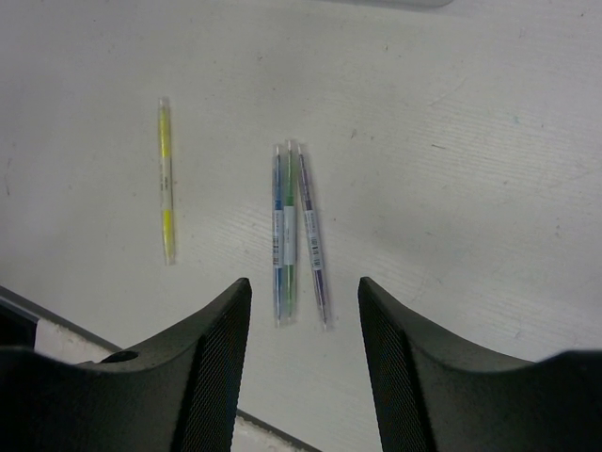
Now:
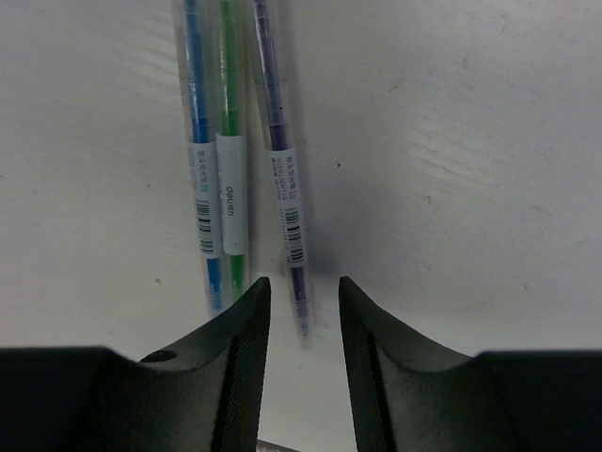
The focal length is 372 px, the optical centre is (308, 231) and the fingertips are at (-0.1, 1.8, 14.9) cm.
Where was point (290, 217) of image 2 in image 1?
[313, 242]
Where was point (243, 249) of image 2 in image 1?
[292, 261]
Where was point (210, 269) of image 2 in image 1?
[277, 274]
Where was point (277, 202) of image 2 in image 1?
[307, 235]
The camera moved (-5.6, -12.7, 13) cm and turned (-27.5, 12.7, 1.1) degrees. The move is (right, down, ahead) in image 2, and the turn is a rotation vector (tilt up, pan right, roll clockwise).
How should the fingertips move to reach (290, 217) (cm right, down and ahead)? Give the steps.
Same point in image 1: (313, 242)
Lens distortion: small
Without the rotation = (313, 242) rotated by (27.5, -12.7, -1.1) degrees = (222, 49)
Shift in y = 49 - 217 = -168 px
Pixels from centre = 49 - 231 = -182 px
Depth = (focal length * move down - pixels from centre * move ahead) / shift = (372 * (-12.7) - (-182) * 13) / (-168) = (-4724.4 - (-2366)) / (-168) = -2358.4 / (-168) = 14.0 cm
Right of the camera = (x - centre x) * depth / focal length = (290 - 308) * 14.0 / 372 = -0.7 cm
Down from the camera = (y - centre y) * depth / focal length = (217 - 231) * 14.0 / 372 = -0.5 cm
From the fingertips = (right, down, depth) - fingertips = (-0.7, -0.5, 14.0) - (-0.1, 1.8, 14.9) = (-0.6, -2.3, -0.9) cm
Would closing now pinch that exact spot? no
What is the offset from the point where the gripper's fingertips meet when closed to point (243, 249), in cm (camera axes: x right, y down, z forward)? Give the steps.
Same point in image 1: (292, 261)
Lens distortion: small
Without the rotation = (292, 261) rotated by (27.5, -12.7, -1.1) degrees = (199, 72)
Shift in y = 72 - 249 = -177 px
Pixels from centre = 72 - 231 = -159 px
Depth = (focal length * move down - pixels from centre * move ahead) / shift = (372 * (-12.7) - (-159) * 13) / (-177) = (-4724.4 - (-2067)) / (-177) = -2657.4 / (-177) = 15.0 cm
Right of the camera = (x - centre x) * depth / focal length = (243 - 308) * 15.0 / 372 = -2.6 cm
Down from the camera = (y - centre y) * depth / focal length = (249 - 231) * 15.0 / 372 = 0.7 cm
From the fingertips = (right, down, depth) - fingertips = (-2.6, 0.7, 15.0) - (-0.1, 1.8, 14.9) = (-2.5, -1.1, 0.1) cm
Would closing now pinch that exact spot? maybe
